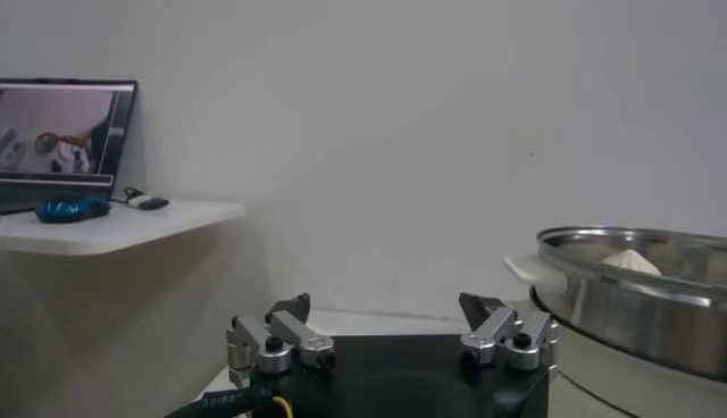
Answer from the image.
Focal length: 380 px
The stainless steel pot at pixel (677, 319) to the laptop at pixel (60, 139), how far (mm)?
Best guess: 956 mm.
